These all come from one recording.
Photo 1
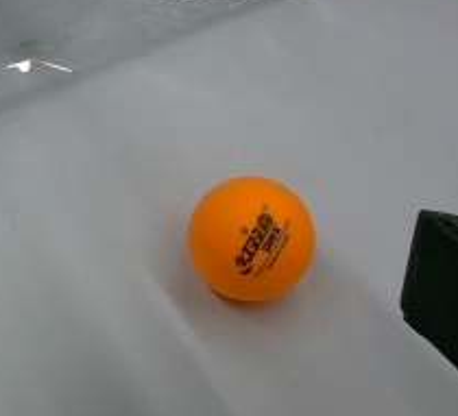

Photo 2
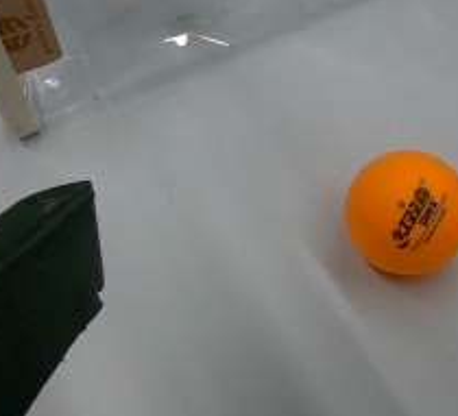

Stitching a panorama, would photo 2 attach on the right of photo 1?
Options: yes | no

no

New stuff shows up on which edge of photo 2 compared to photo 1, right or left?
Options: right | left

left

